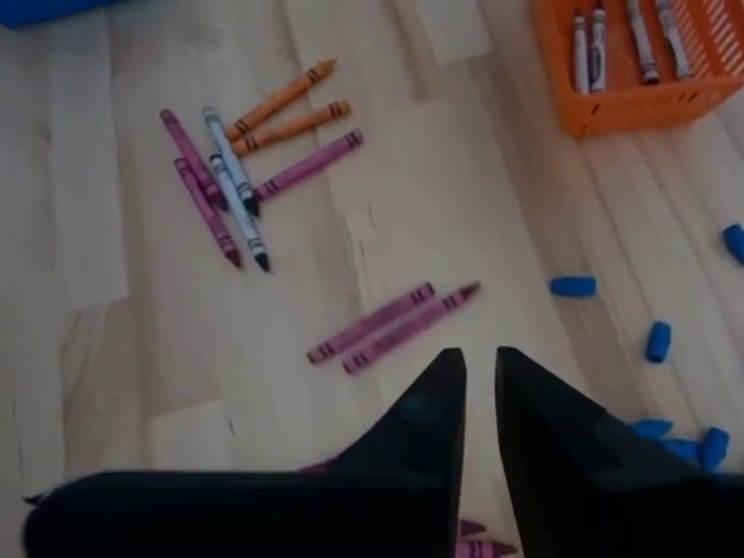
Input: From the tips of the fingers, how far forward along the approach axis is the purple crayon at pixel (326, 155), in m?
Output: 0.241 m
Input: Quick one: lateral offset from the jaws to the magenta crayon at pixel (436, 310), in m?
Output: left by 0.006 m
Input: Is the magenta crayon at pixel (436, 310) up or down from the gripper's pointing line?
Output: down
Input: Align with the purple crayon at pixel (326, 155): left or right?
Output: left
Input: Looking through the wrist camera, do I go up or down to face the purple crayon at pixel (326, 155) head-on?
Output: up
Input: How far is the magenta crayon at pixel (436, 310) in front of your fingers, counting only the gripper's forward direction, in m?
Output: 0.178 m
